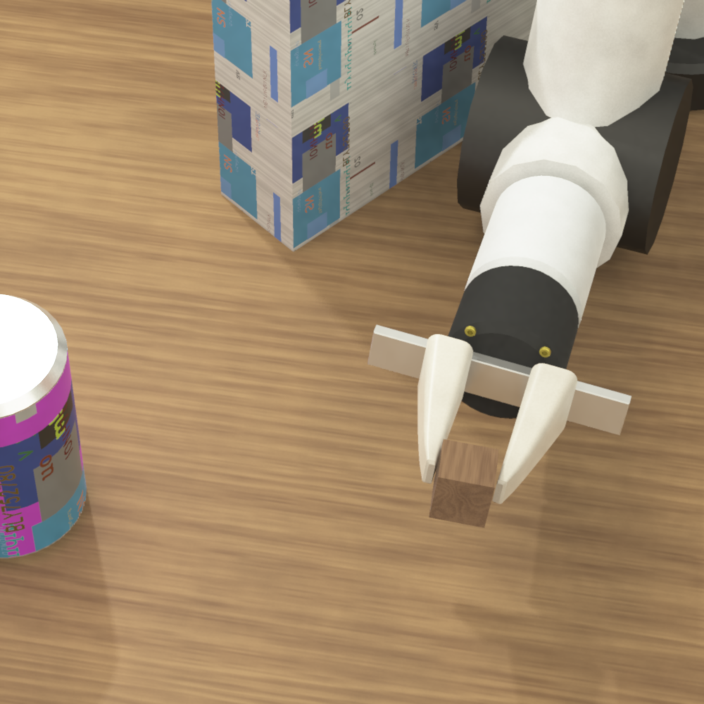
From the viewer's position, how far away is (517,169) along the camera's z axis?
1.039 metres

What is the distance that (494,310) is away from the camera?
951 millimetres

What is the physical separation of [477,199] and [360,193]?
81 mm

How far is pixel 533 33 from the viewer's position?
106.3cm

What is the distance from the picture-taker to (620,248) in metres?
1.142

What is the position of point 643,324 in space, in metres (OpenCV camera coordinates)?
(0.150, -0.014, 1.106)

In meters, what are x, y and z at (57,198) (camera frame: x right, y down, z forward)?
(-0.159, -0.083, 1.162)

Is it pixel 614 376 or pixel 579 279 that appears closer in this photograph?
pixel 579 279

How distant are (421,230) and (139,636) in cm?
29.1

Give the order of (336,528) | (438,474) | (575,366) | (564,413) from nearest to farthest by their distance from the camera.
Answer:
(438,474) < (564,413) < (336,528) < (575,366)

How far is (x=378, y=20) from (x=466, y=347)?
0.686 feet

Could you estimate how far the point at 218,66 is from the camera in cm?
109.2

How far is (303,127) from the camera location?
107.6 centimetres

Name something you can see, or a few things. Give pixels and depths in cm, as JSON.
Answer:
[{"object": "cube", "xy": [464, 483], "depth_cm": 88.7}]

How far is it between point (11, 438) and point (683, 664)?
31.7 centimetres

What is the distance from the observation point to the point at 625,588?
99.8 centimetres

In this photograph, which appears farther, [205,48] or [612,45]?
[205,48]

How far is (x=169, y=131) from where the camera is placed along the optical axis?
1.198m
